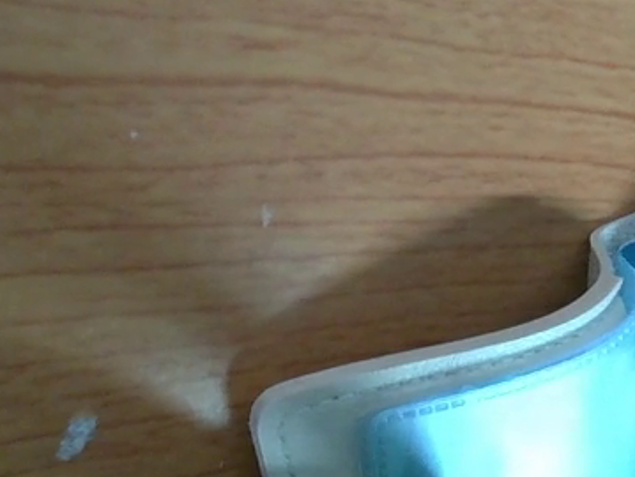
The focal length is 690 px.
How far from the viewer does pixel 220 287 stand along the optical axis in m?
0.085

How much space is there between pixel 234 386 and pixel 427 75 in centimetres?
4.8

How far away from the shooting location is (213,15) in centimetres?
7.8

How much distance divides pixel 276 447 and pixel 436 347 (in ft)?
0.085

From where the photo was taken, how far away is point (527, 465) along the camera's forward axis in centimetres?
10.0

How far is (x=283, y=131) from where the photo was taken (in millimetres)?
85

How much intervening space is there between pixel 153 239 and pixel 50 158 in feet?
0.046

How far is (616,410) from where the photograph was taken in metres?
0.107

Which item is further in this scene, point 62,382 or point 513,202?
point 513,202

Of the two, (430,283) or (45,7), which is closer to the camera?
(45,7)

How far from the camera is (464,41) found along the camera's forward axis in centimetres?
9.4

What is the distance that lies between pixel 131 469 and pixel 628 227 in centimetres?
8.8

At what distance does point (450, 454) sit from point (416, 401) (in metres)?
0.010

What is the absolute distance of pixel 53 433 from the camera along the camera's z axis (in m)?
0.079

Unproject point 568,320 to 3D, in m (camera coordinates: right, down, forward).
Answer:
(0.037, 0.012, 0.100)

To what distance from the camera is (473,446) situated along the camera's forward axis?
9.5 cm

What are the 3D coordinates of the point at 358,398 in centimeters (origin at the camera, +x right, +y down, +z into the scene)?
(0.5, 2.1, 8.9)

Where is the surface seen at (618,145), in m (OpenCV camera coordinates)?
(0.049, -0.015, 0.113)

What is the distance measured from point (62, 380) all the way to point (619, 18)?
0.312ft

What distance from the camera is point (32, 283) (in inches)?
2.93

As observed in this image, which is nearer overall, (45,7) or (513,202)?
(45,7)
